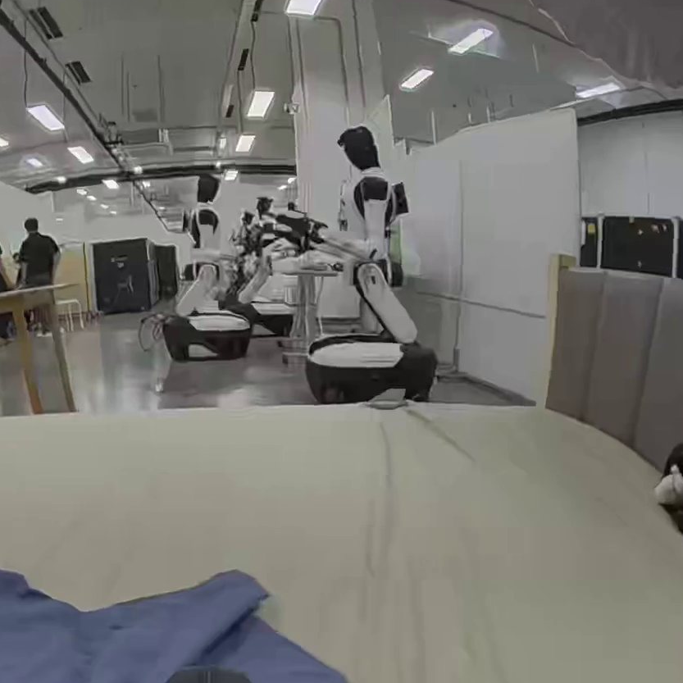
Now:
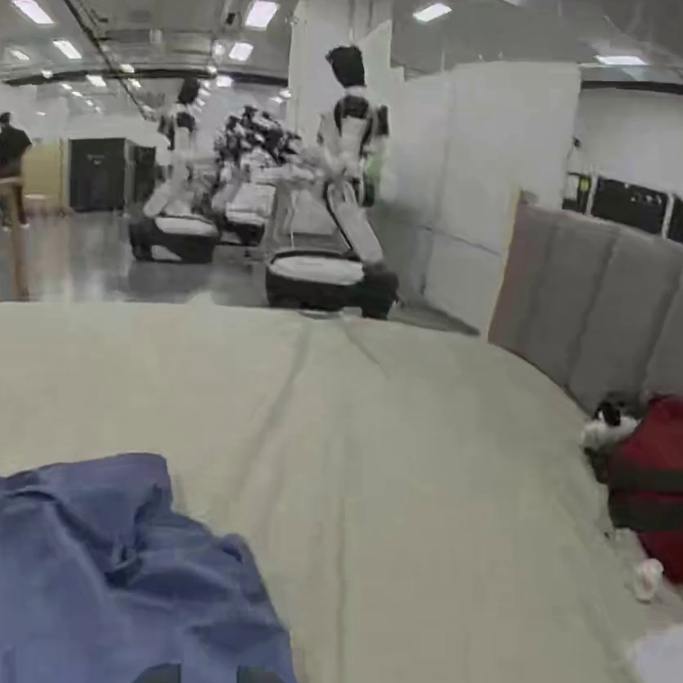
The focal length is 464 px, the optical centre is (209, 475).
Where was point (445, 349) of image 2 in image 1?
[517, 426]
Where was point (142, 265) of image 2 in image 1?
[180, 365]
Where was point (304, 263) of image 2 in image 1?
[343, 350]
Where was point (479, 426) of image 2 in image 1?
[569, 500]
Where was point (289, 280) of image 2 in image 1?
[331, 368]
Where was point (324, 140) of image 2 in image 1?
[348, 225]
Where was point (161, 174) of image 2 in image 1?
[190, 272]
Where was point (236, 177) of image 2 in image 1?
[260, 269]
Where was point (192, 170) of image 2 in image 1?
[218, 266]
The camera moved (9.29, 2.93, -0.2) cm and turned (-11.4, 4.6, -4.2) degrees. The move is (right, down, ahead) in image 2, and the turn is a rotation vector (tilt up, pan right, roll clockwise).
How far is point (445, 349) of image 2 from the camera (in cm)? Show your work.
In image 1: (517, 426)
Lens distortion: too large to triangulate
Depth by eye ~ 82.8 cm
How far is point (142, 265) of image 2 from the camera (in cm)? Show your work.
In image 1: (180, 365)
Lens distortion: too large to triangulate
Depth by eye ~ 346.0 cm
